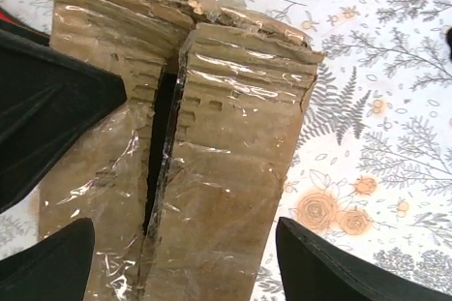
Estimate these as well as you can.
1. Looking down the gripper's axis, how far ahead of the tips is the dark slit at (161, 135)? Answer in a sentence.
To be level with the dark slit at (161, 135), the gripper must still advance 5 cm.
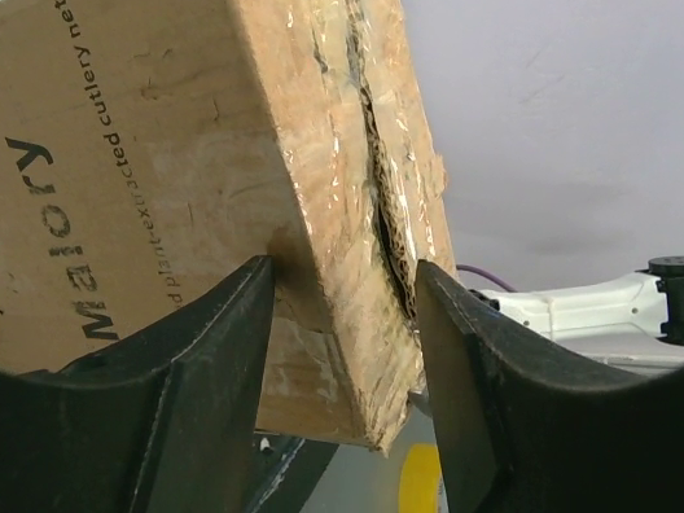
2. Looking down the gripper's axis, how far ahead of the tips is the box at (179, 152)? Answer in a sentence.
To be level with the box at (179, 152), the gripper must still advance 3 cm.
